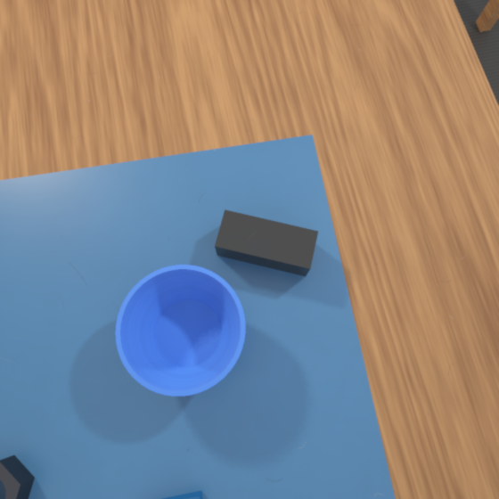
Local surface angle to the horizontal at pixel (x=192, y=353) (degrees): 0 deg
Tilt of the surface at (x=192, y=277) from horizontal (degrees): 71 deg
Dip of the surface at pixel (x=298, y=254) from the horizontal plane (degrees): 0 deg
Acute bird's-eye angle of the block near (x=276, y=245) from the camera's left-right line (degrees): 14 deg
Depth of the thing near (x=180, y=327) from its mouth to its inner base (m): 0.038 metres
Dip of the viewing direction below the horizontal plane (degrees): 74 deg
